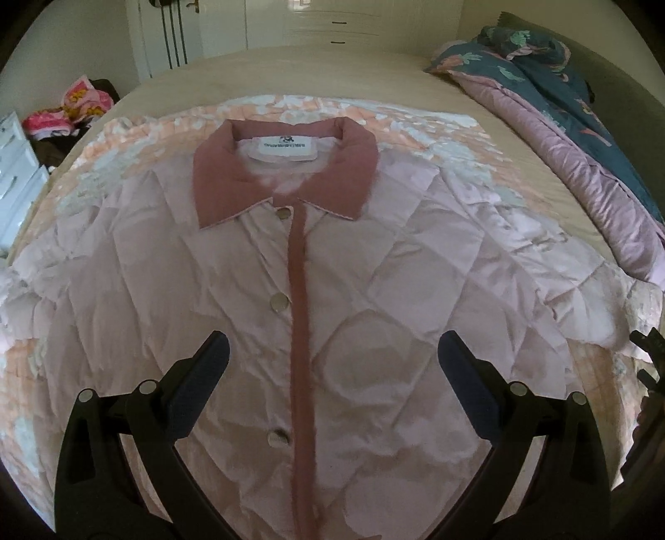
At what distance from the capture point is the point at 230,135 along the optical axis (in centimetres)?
28.6

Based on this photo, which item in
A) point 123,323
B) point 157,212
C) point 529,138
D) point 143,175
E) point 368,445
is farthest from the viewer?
point 529,138

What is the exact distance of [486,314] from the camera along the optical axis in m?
0.18

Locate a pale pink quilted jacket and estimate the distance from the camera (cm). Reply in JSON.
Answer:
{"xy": [374, 299], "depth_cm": 19.5}

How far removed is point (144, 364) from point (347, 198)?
0.24 meters

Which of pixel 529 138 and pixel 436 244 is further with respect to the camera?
pixel 529 138

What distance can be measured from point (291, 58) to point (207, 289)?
1.04 meters

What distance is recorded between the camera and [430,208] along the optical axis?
250 mm

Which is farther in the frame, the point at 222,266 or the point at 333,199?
the point at 333,199

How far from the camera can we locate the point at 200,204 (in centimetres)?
23.8

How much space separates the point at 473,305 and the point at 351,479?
6.37 inches

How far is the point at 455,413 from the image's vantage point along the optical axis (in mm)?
143

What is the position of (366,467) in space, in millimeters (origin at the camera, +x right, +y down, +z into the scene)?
(21, 129, 124)

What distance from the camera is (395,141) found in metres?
0.38

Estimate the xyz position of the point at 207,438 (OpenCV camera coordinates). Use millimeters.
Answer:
(-83, 116, 126)

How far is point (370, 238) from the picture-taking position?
22.7cm

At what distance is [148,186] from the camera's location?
0.814 feet

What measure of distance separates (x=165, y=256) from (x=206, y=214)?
0.06 m

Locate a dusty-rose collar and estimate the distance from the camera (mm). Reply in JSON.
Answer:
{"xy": [337, 181], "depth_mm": 255}
